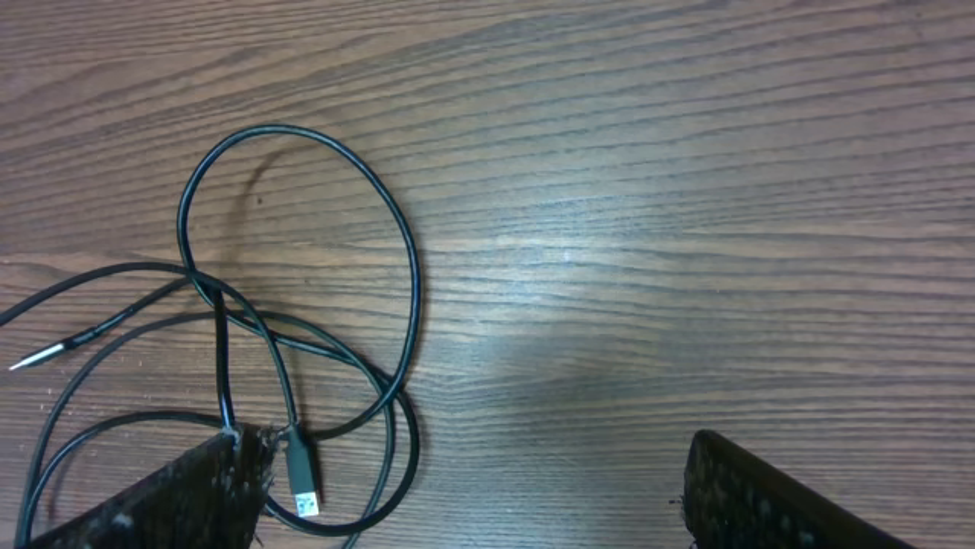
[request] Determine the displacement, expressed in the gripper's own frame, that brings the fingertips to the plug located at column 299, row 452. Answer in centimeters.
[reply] left 10.0 / down 12.7 / forward 12.9
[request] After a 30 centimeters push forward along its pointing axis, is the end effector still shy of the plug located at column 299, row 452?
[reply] no
